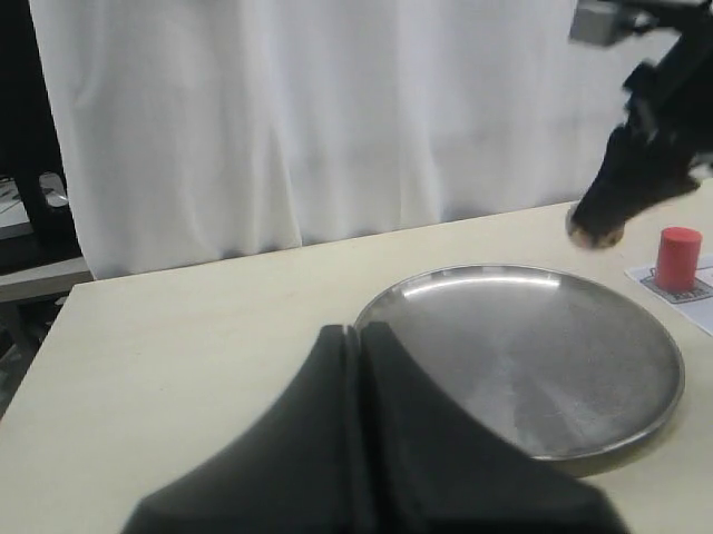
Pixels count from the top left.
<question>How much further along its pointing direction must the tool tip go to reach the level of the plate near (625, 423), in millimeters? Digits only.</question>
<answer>204</answer>
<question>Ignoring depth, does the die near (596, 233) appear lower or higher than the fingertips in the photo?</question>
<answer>higher</answer>
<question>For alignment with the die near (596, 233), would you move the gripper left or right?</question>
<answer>right</answer>
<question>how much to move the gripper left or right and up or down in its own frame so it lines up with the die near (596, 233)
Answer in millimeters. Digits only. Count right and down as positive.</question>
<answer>+160, +52</answer>
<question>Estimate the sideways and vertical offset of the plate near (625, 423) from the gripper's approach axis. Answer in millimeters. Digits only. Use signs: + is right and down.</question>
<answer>+180, +172</answer>
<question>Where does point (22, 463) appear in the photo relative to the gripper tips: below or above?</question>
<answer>below</answer>
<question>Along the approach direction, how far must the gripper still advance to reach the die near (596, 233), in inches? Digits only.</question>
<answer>9.8</answer>
